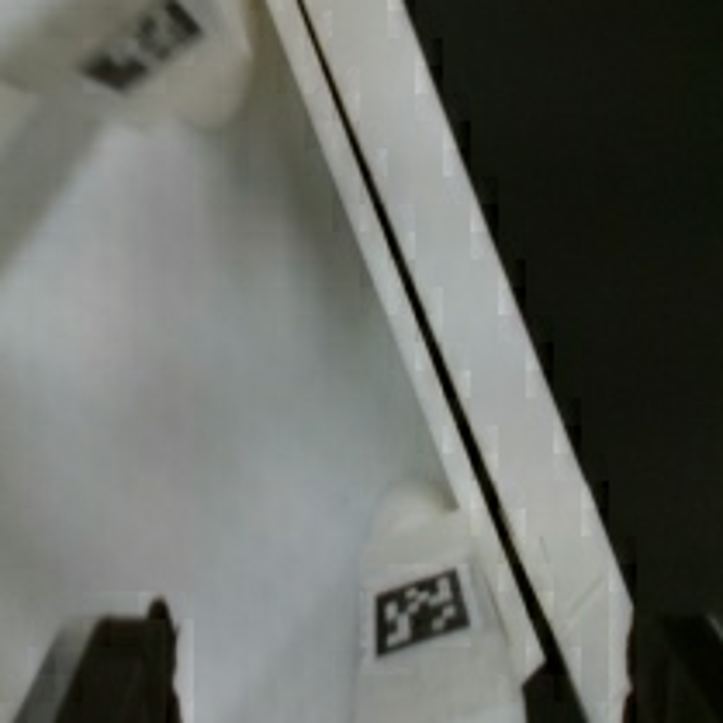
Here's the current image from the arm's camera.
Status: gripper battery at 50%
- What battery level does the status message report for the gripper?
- The gripper battery is at 50%.
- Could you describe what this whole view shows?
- This is a blurry close-up of a pale, whitish surface on the left and a very dark area on the right, with a long white edge with a dark line along it between them. Two whitish pieces carrying black-and-white patterned markers appear at the top left and near the bottom, and dark shapes poke in at the lower corners.
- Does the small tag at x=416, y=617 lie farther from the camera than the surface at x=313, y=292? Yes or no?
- no
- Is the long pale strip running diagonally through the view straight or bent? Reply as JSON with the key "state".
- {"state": "straight"}
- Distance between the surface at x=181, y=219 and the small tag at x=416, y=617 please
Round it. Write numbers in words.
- four inches
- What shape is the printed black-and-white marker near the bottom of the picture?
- It is roughly a four-sided rectangle, tilted slightly.
